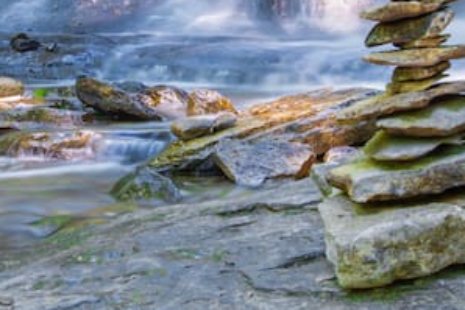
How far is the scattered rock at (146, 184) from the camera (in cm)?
400.0
